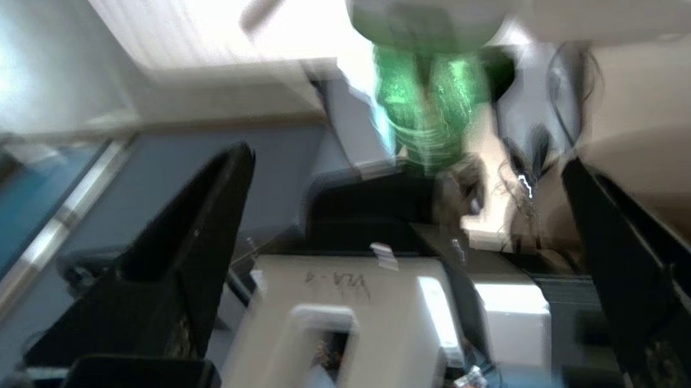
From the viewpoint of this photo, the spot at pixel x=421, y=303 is 39 centimeters away.
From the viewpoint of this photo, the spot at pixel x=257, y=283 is 47 centimeters away.
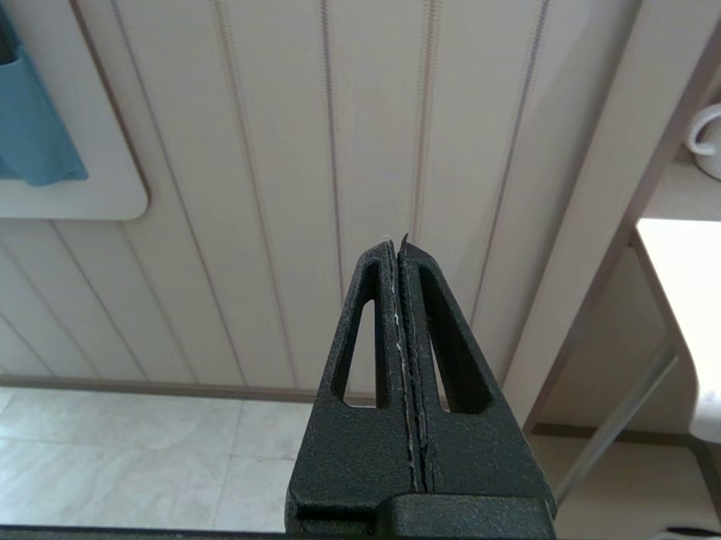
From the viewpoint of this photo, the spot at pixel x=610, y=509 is 99 centimeters away.
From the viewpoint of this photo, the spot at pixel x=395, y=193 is 73 centimeters away.
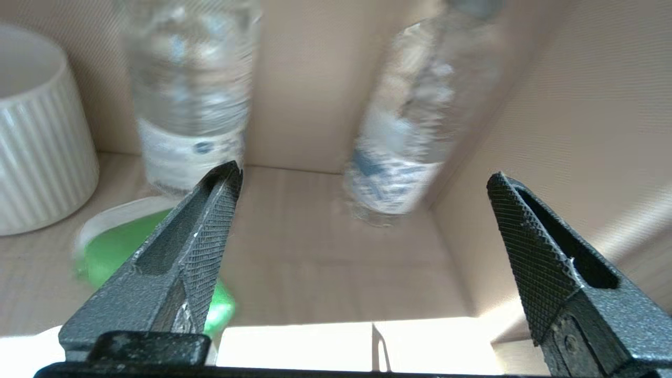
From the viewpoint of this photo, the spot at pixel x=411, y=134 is 22 centimeters away.
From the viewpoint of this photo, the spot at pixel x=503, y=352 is 23 centimeters away.
